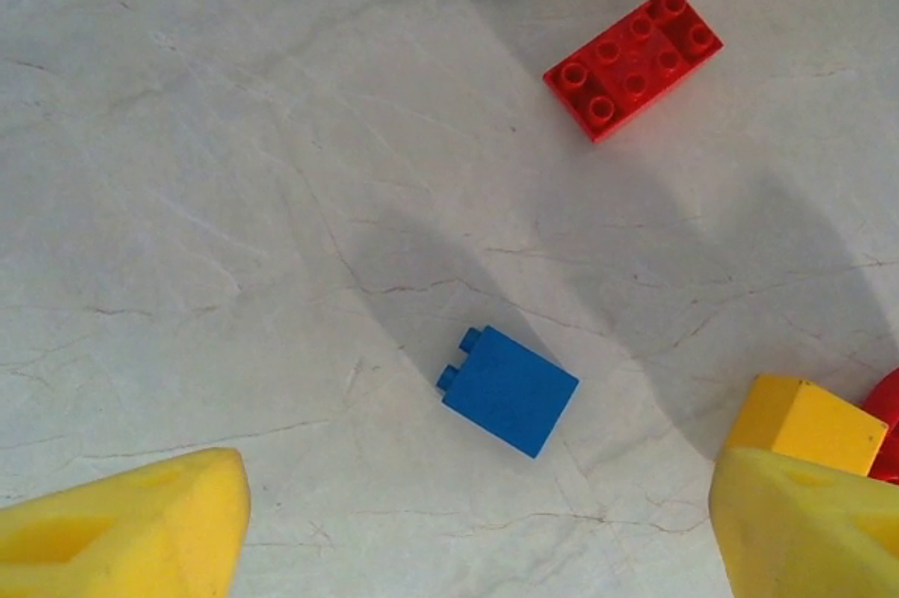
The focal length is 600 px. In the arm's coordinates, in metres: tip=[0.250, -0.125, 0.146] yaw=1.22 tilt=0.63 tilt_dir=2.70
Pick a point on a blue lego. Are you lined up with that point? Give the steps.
Blue lego: at (508, 390)
Where the gripper would land if it went straight down: (456, 416)
Gap right in the image ~ 0.018 m
Gap up in the image ~ 0.009 m
Image right, in the arm's axes = (cos(yaw), sin(yaw)) = (cos(1.22), sin(1.22)) = (0.344, 0.939)
Image up, in the arm's axes = (-sin(yaw), cos(yaw)) = (-0.939, 0.344)
Move = gap right * image right + gap up * image up = 0.018 * (0.344, 0.939) + 0.009 * (-0.939, 0.344) = (-0.002, 0.020) m
Target = tip + move = (0.250, -0.125) + (-0.002, 0.020) = (0.248, -0.105) m
Distance to move = sqrt((-0.002)**2 + 0.020**2) = 0.02010 m
Lined up (within 0.02 m)? 0.02010 >= 0.02, so no
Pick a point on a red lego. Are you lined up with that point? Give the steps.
Red lego: at (620, 73)
Where the gripper would land if it went straight down: (456, 416)
Gap right in the image ~ 0.061 m
Gap up in the image ~ 0.124 m
Image right, in the arm's axes = (cos(yaw), sin(yaw)) = (cos(1.22), sin(1.22)) = (0.344, 0.939)
Image up, in the arm's axes = (-sin(yaw), cos(yaw)) = (-0.939, 0.344)
Move = gap right * image right + gap up * image up = 0.061 * (0.344, 0.939) + 0.124 * (-0.939, 0.344) = (-0.095, 0.100) m
Target = tip + move = (0.250, -0.125) + (-0.095, 0.100) = (0.155, -0.025) m
Distance to move = sqrt((-0.095)**2 + 0.100**2) = 0.138 m
Lined up (within 0.02 m)? 0.138 >= 0.02, so no
